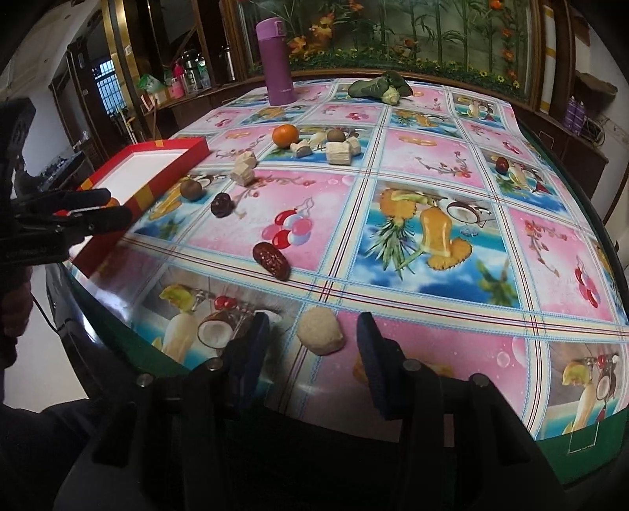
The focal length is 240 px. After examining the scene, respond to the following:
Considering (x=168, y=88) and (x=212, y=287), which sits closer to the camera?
(x=212, y=287)

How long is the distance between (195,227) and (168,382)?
0.17 meters

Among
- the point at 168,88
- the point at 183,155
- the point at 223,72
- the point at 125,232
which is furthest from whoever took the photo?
the point at 168,88

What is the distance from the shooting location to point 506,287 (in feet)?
0.42

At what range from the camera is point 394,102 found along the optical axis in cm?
40.5

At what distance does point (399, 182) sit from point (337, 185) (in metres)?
0.06

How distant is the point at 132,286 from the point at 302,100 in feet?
1.75

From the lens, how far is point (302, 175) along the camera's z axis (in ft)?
0.81

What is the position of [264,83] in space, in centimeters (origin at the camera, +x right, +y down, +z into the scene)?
(-29.9, -111.1, 121.9)

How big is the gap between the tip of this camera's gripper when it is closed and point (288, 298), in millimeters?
28

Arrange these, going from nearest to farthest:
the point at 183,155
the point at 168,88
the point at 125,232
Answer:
1. the point at 125,232
2. the point at 183,155
3. the point at 168,88

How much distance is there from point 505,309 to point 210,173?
13.48 inches

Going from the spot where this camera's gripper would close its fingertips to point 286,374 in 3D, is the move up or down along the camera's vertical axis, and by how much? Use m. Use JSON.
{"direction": "down", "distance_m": 0.024}

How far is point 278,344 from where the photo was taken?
0.424ft

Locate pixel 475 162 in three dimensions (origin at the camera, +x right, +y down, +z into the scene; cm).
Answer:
(21.5, -12.8, 24.6)

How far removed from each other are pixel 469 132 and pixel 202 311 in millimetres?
470

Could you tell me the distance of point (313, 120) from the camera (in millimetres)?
369

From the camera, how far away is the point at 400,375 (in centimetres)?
7.3

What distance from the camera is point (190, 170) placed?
1.007 ft

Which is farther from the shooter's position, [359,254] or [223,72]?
[223,72]

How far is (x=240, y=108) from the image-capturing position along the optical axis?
51.2cm

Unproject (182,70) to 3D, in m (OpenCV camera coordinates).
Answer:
(-1.031, -1.512, 1.287)

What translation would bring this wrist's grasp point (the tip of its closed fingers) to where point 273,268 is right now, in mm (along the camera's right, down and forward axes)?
(-26, -31, 26)

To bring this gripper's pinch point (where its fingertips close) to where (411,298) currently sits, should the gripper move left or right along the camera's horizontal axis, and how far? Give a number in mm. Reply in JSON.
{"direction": "right", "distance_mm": 60}

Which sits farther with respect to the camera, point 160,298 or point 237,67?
point 237,67

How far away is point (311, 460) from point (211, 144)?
0.44 metres

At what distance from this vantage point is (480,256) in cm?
15.1
